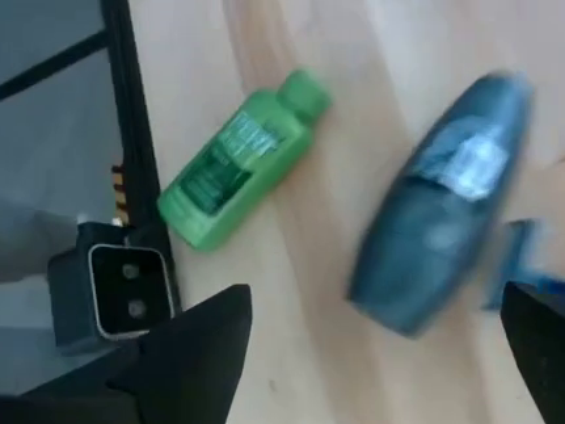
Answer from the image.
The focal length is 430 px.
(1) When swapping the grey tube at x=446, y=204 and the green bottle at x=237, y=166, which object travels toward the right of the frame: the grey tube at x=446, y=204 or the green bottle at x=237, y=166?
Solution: the green bottle
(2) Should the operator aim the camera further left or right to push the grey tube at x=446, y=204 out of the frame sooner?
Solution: left
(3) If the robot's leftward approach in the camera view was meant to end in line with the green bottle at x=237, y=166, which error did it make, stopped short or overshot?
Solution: stopped short
